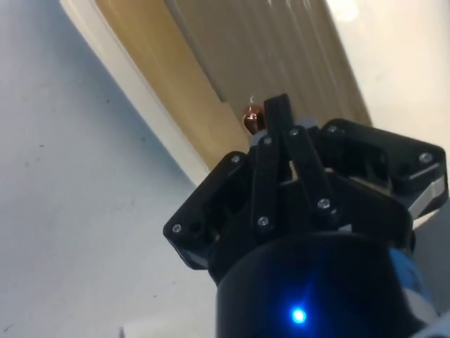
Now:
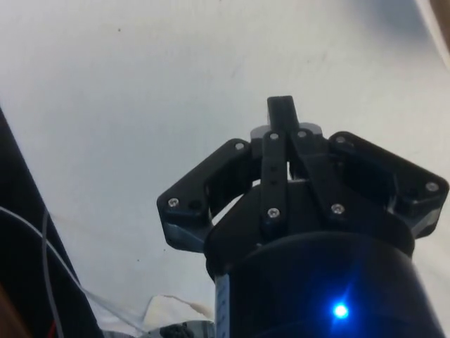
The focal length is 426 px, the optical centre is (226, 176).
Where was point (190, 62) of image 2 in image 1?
[2, 222]
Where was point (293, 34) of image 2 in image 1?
[103, 189]
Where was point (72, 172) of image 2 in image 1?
out of view
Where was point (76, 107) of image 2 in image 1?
out of view
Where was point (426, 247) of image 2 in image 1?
out of view
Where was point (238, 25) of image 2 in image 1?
[49, 187]
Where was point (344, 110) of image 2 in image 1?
[159, 244]
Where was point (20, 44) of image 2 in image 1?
out of view
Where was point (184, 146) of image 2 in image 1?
[4, 300]
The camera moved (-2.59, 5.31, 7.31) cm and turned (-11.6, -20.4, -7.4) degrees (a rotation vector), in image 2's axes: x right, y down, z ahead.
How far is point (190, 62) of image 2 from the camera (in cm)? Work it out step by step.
In image 1: (2, 222)
Lens distortion: small
Corrected for the turn = (2, 222) rotated by (11.6, 20.4, 7.4) degrees = (172, 117)
Parallax in y = 117 − 62 = 55 px
Pixels from centre = 117 − 176 = -59 px
Depth = (focal length × move down − pixels from centre × move ahead) / parallax = (426 × 5.31 − (-59) × 7.31) / 55 = (2262.06 − (-431.29)) / 55 = 2693.35 / 55 = 49.0 cm
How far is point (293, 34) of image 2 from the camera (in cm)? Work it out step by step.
In image 1: (103, 189)
Lens distortion: small
Corrected for the turn = (103, 189) rotated by (11.6, 20.4, 7.4) degrees = (262, 96)
Parallax in y = 96 − 34 = 62 px
Pixels from centre = 96 − 176 = -80 px
Depth = (focal length × move down − pixels from centre × move ahead) / parallax = (426 × 5.31 − (-80) × 7.31) / 62 = (2262.06 − (-584.8)) / 62 = 2846.86 / 62 = 45.9 cm
